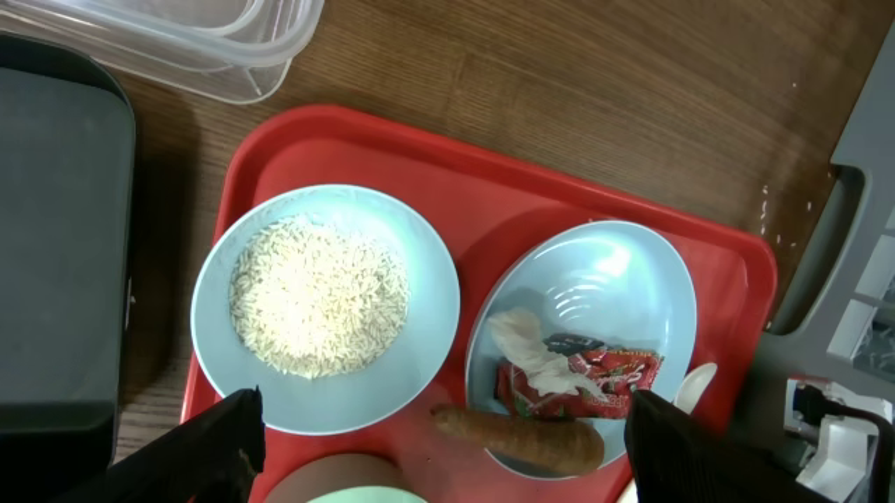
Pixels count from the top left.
If the gripper was sweeping rightward in the camera view to line up with the red snack wrapper and stopped now, which describes its error, overshot or stopped short?
Stopped short

Looking from the bottom of the picture upward, is the carrot seen earlier than the red snack wrapper?
Yes

Would you be wrong to say the red snack wrapper is in neither the centre nor the right of the picture?
Yes

